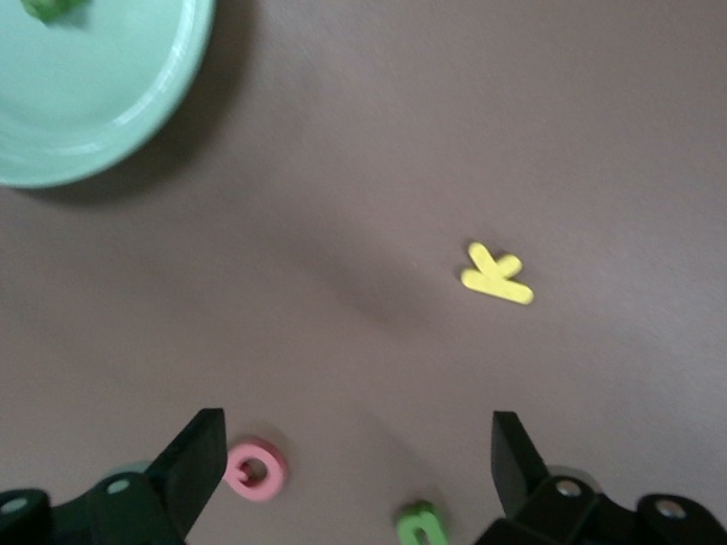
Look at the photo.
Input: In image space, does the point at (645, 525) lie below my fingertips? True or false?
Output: True.
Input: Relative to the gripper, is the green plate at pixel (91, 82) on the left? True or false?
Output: True.
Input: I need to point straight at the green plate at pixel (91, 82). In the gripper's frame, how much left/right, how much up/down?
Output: 14.0 cm to the left and 14.7 cm up.
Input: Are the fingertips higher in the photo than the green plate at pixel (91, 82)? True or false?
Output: False.
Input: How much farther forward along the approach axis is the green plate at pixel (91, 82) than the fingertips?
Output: Approx. 8.3 cm.
